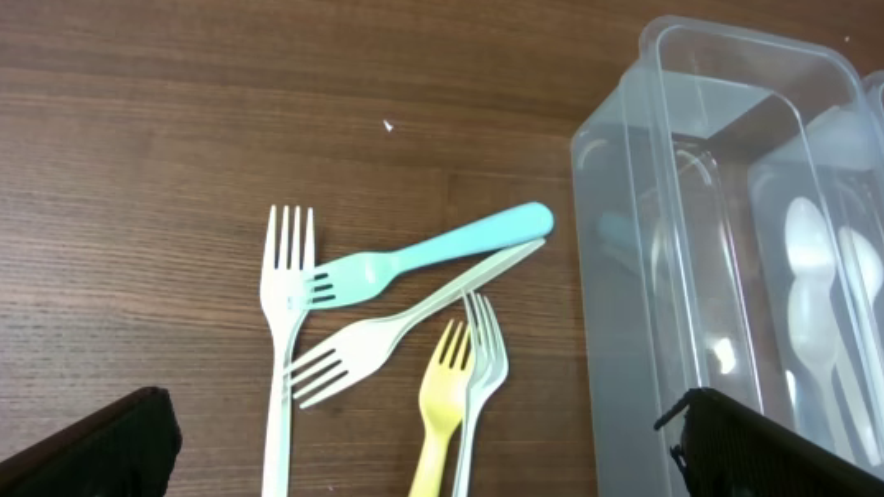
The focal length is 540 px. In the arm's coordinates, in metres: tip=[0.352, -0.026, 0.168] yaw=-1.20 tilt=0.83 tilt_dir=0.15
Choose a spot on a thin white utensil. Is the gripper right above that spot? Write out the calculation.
Thin white utensil: at (349, 356)
Spot straight below the gripper: (340, 415)
Gap right in the image ≈ 0.003 m
Gap up in the image ≈ 0.028 m
Image right, in the arm's axes = (cos(yaw), sin(yaw)) = (cos(-1.20), sin(-1.20)) = (0.362, -0.932)
Image up, in the arm's axes = (-sin(yaw), cos(yaw)) = (0.932, 0.362)
Move = gap right × image right + gap up × image up = 0.003 × (0.362, -0.932) + 0.028 × (0.932, 0.362) = (0.027, 0.007) m
Goal = tip + move = (0.352, -0.026) + (0.027, 0.007) = (0.379, -0.019) m
Length of the move = √(0.027² + 0.007²) = 0.028 m
Lined up (within 0.02 m)? 0.028 ≥ 0.02, so no
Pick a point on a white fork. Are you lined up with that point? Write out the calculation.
White fork: at (283, 272)
Spot straight below the gripper: (340, 415)
Gap right in the image ≈ -0.033 m
Gap up in the image ≈ 0.070 m
Image right, in the arm's axes = (cos(yaw), sin(yaw)) = (cos(-1.20), sin(-1.20)) = (0.362, -0.932)
Image up, in the arm's axes = (-sin(yaw), cos(yaw)) = (0.932, 0.362)
Move = gap right × image right + gap up × image up = -0.033 × (0.362, -0.932) + 0.070 × (0.932, 0.362) = (0.053, 0.056) m
Goal = tip + move = (0.352, -0.026) + (0.053, 0.056) = (0.405, 0.030) m
Length of the move = √(0.053² + 0.056²) = 0.077 m
Lined up (within 0.02 m)? 0.077 ≥ 0.02, so no
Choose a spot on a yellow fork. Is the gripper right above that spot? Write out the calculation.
Yellow fork: at (443, 387)
Spot straight below the gripper: (340, 415)
Gap right in the image ≈ 0.052 m
Gap up in the image ≈ 0.014 m
Image right, in the arm's axes = (cos(yaw), sin(yaw)) = (cos(-1.20), sin(-1.20)) = (0.362, -0.932)
Image up, in the arm's axes = (-sin(yaw), cos(yaw)) = (0.932, 0.362)
Move = gap right × image right + gap up × image up = 0.052 × (0.362, -0.932) + 0.014 × (0.932, 0.362) = (0.032, -0.043) m
Goal = tip + move = (0.352, -0.026) + (0.032, -0.043) = (0.384, -0.069) m
Length of the move = √(0.032² + (-0.043)²) = 0.054 m
Lined up (within 0.02 m)? 0.054 ≥ 0.02, so no
